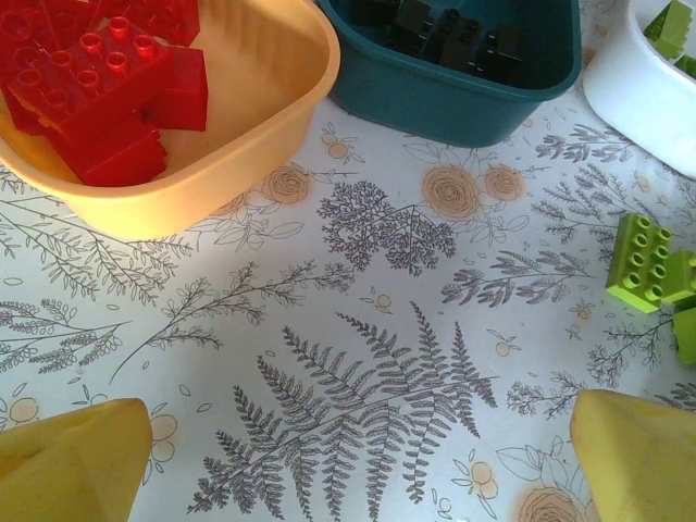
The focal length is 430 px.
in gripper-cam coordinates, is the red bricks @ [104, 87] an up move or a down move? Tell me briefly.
Up, as the camera sees it.
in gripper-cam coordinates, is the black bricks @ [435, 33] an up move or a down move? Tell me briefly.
Up, as the camera sees it.
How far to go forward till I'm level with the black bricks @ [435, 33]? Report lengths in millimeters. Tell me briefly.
That'd be 272 mm.
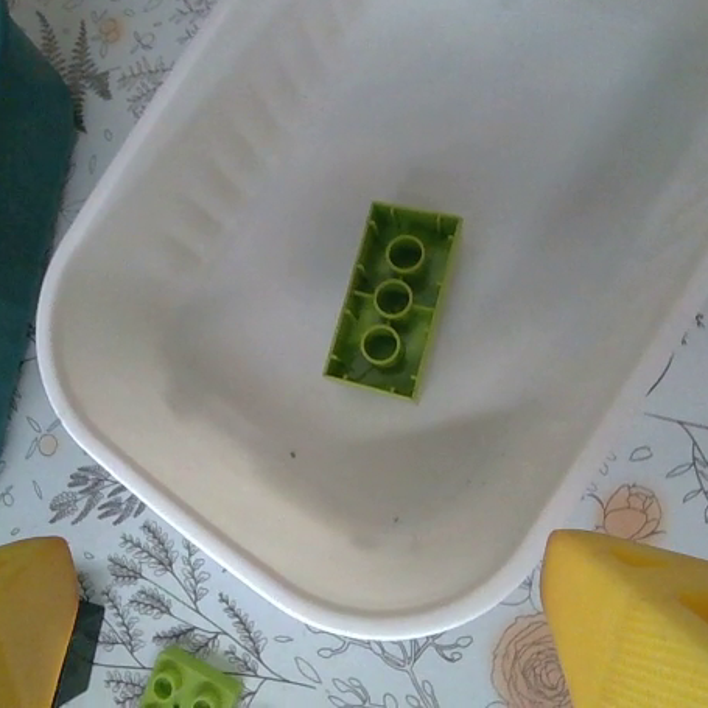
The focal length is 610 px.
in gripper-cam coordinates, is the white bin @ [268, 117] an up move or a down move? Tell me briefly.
Up, as the camera sees it.
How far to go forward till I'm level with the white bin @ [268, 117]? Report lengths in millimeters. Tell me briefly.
That'd be 179 mm.
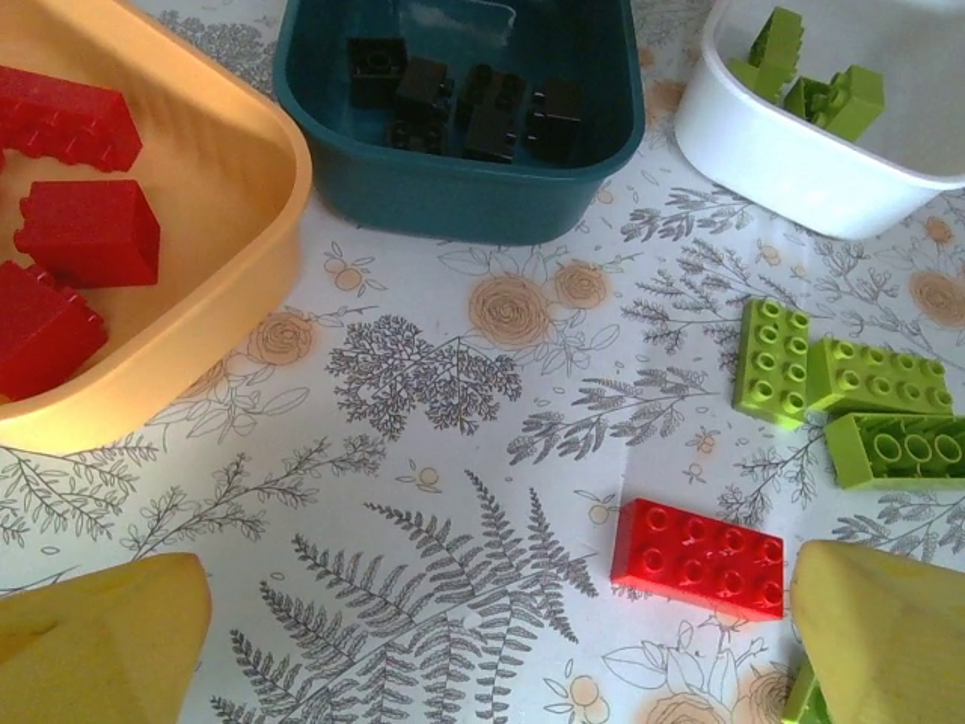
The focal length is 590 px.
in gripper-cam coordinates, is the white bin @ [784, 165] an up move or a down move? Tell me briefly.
Up, as the camera sees it.
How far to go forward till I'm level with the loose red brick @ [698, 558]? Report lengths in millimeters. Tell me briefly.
That'd be 102 mm.
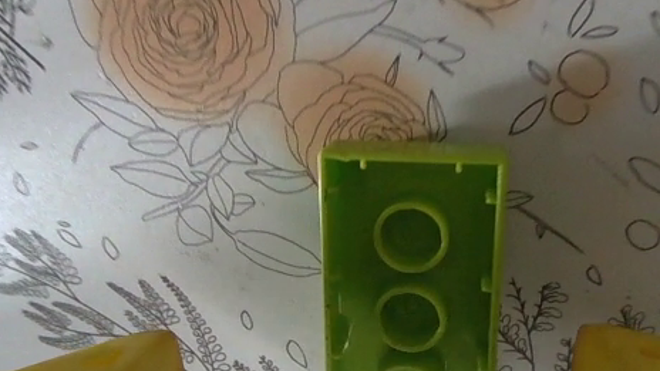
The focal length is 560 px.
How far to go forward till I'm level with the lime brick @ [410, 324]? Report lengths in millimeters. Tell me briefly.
That'd be 11 mm.
